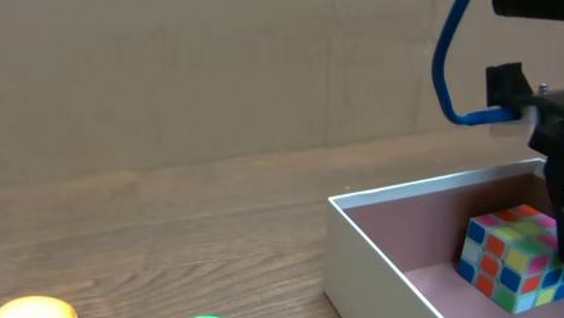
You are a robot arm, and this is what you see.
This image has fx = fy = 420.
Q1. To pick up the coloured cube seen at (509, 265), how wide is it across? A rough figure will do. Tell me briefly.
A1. My estimate is 7 cm.

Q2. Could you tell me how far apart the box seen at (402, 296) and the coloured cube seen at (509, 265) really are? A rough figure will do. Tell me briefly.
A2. They're about 13 cm apart.

